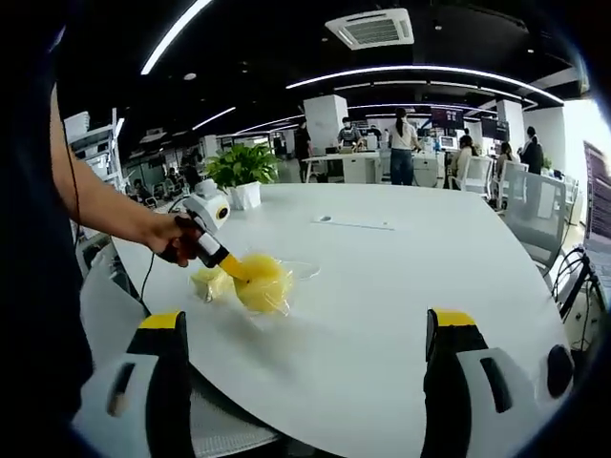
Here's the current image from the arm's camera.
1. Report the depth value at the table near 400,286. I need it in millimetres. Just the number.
349
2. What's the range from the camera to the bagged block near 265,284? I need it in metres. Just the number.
0.266
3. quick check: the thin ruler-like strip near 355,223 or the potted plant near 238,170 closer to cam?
thin ruler-like strip
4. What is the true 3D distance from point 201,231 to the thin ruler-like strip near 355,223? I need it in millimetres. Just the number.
499
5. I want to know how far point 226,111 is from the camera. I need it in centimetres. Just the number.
443.3
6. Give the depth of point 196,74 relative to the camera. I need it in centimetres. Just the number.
241.0
